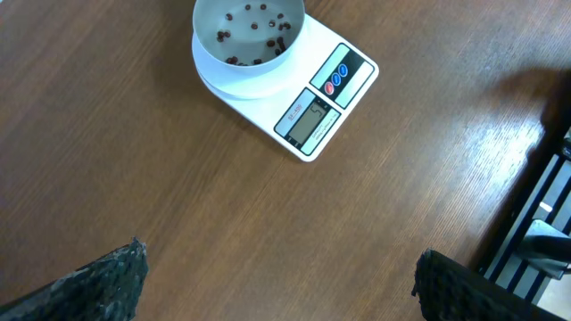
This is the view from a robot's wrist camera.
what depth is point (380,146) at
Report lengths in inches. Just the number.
14.3
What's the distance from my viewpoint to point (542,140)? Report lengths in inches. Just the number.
13.9
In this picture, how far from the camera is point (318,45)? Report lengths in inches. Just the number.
14.2
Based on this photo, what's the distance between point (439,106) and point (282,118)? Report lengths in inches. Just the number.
7.9
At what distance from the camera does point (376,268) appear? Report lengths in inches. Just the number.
13.5
